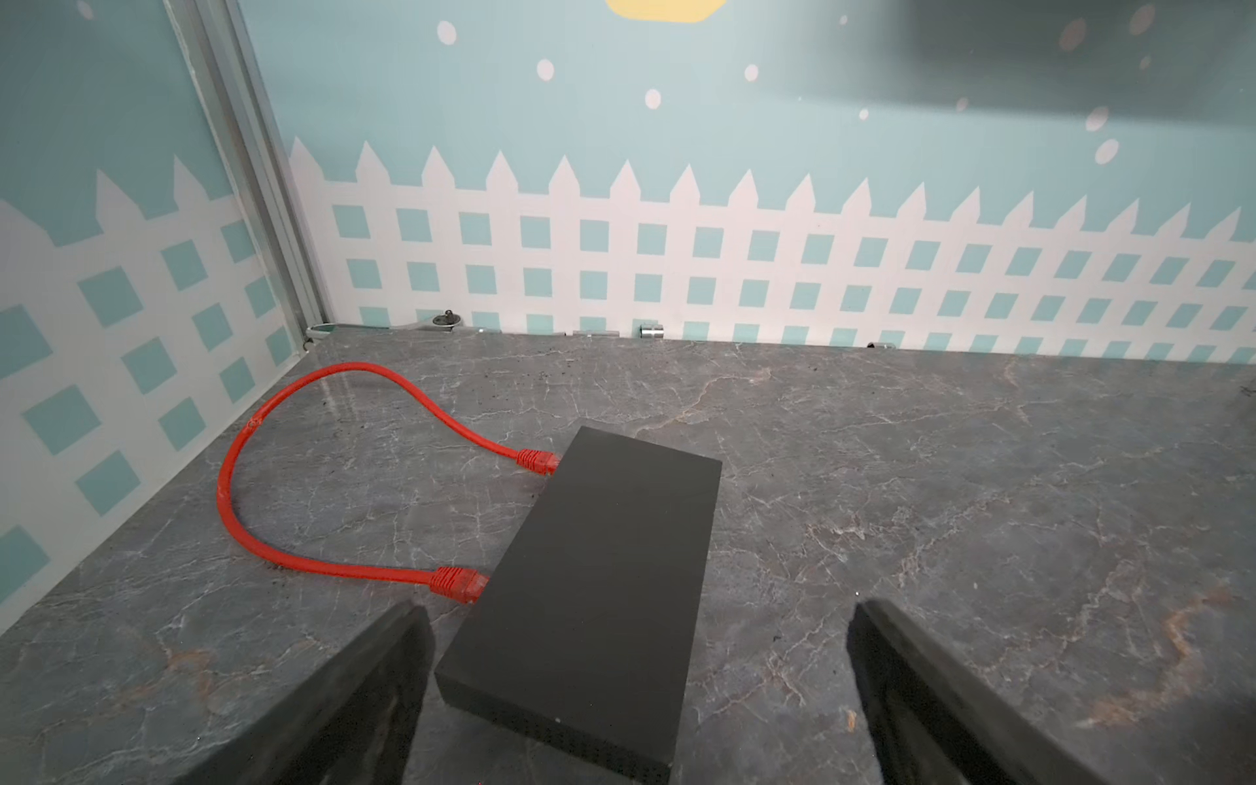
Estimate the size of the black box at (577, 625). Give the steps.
Actual span ~ 16.0 cm
Edge pixels: (547, 742), (626, 437)
Span in pixels = sqrt((626 - 547)**2 + (742 - 437)**2) = 315 px
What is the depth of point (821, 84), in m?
0.399
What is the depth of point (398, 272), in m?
0.468
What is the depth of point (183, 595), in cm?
22.8
